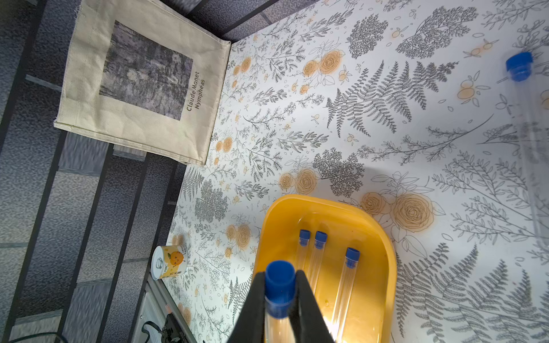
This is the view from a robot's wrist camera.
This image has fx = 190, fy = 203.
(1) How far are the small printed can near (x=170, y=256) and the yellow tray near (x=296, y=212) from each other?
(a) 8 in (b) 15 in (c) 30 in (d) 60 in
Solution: b
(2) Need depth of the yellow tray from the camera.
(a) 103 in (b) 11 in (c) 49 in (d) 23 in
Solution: b
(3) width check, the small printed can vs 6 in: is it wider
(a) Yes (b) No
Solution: b
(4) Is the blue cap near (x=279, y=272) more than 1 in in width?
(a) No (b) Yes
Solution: a
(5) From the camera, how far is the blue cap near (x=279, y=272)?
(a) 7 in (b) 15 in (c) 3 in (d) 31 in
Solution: c
